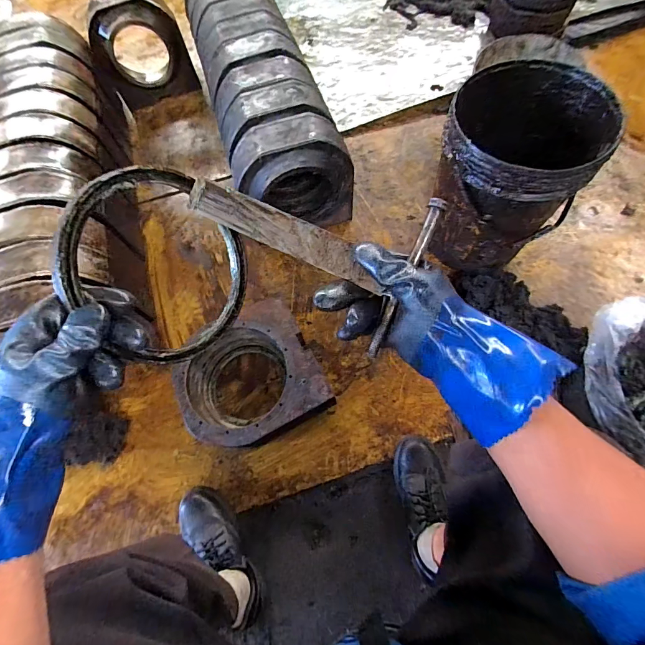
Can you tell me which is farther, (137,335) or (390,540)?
(390,540)

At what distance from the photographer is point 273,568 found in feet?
2.36

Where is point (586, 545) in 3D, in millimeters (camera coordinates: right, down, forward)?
(199, 168, 262)

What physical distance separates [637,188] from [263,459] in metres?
1.35

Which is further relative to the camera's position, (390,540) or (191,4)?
(191,4)

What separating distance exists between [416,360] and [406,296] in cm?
6.3

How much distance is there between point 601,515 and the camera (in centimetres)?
25.7

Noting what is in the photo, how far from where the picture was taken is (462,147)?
2.113ft

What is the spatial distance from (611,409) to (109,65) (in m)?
1.70

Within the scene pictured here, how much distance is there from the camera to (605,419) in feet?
2.31

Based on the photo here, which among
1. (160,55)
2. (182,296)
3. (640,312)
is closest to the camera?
(640,312)

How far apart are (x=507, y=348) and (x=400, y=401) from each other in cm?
57.7

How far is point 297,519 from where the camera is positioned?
758 millimetres

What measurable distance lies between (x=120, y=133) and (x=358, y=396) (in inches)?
49.13

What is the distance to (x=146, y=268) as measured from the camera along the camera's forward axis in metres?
1.04

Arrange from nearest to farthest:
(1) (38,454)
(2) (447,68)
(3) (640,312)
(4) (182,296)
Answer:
(1) (38,454) → (3) (640,312) → (4) (182,296) → (2) (447,68)

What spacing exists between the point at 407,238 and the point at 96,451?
97.1cm

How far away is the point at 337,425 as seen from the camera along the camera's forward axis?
0.83 meters

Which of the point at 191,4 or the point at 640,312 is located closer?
the point at 640,312

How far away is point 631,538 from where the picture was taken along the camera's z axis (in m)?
0.25

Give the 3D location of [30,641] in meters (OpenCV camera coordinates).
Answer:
(-0.219, 0.239, 0.261)

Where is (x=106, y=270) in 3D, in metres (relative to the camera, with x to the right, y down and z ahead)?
(-0.491, -0.118, 0.791)

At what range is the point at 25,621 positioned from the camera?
26.2cm
